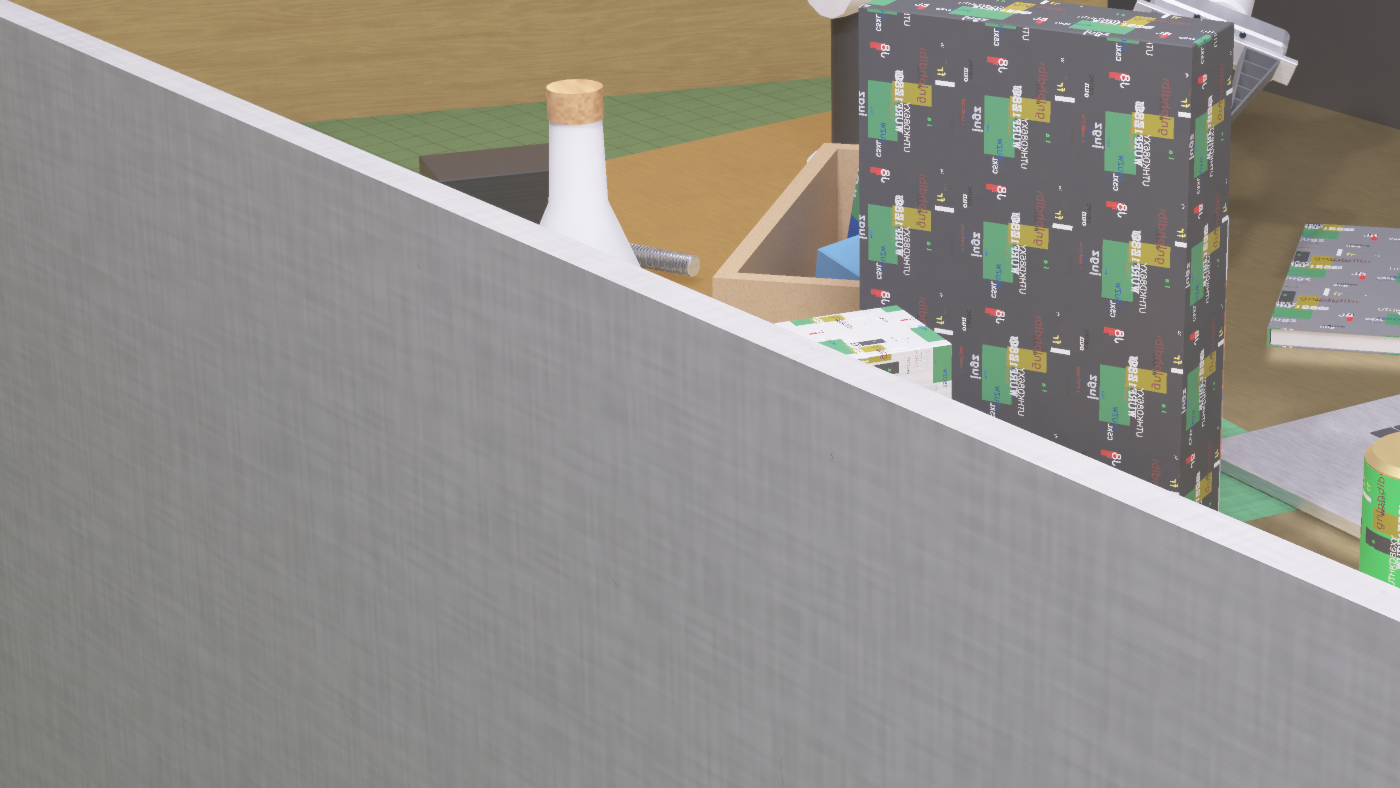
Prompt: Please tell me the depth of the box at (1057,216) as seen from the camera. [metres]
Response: ~1.92 m

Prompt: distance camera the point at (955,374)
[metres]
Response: ~1.98 m

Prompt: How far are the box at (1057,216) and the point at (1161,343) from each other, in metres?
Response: ~0.09 m

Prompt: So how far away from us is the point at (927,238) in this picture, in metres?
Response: ~1.96 m

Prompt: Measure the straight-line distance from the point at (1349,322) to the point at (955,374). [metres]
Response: ~0.47 m

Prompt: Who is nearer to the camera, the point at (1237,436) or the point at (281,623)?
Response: the point at (281,623)

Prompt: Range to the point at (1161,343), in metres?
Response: ~1.91 m

